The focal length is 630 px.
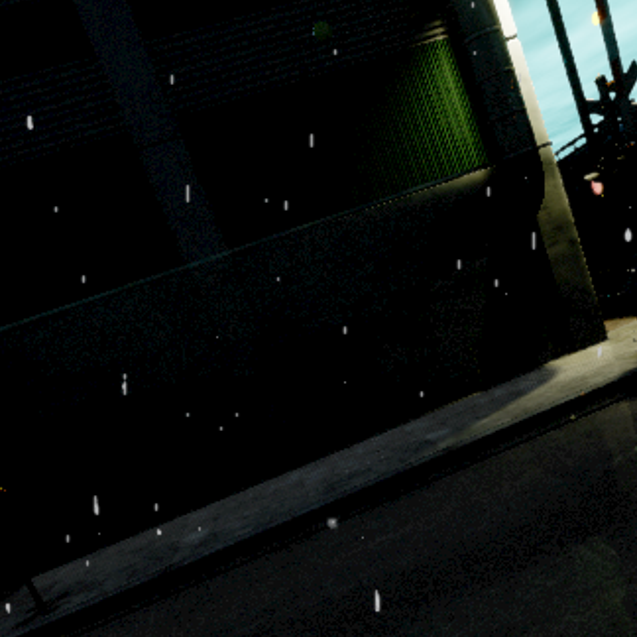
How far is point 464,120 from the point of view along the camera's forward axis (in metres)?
15.5

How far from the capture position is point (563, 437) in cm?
958

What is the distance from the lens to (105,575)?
11.3 m

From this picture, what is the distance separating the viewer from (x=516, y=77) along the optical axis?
1424 centimetres

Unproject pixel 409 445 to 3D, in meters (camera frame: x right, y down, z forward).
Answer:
(1.86, 2.55, 12.12)

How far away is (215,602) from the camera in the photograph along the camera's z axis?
27.6ft

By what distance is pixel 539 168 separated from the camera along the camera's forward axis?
46.3 ft

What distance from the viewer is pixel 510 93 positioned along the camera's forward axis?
14.0 meters

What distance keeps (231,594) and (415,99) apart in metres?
11.7

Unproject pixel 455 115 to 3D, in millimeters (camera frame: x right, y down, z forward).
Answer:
(3327, -4599, 15467)

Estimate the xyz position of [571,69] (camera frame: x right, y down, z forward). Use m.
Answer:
(5.89, -5.56, 14.94)

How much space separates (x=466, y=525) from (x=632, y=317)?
12.6 meters

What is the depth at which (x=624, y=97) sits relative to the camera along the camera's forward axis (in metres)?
11.2

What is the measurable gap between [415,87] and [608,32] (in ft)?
16.5

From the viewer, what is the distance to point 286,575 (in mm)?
8374
